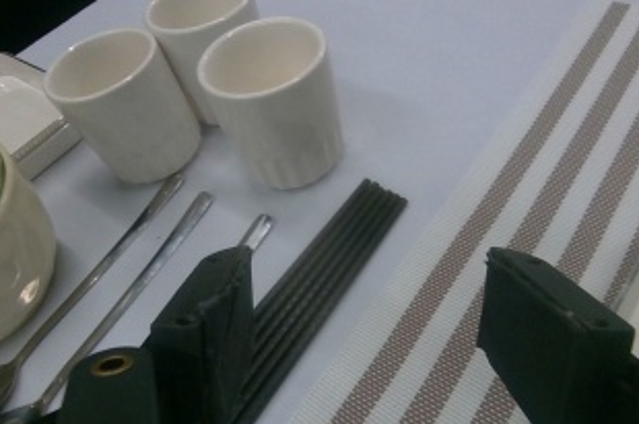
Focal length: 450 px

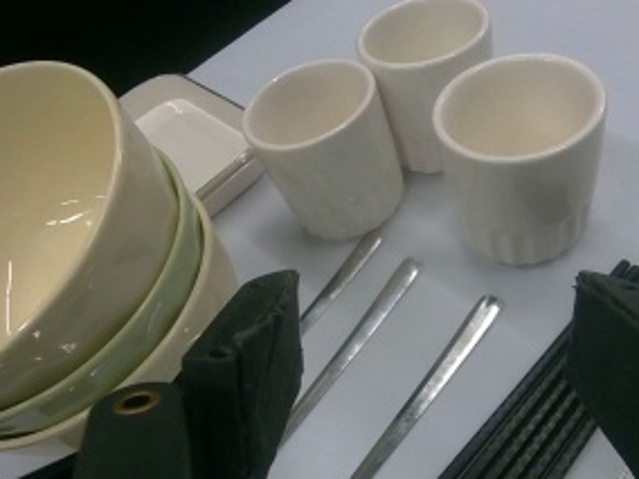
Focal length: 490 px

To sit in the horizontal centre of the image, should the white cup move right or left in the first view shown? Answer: right
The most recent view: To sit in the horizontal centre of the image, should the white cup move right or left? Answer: left
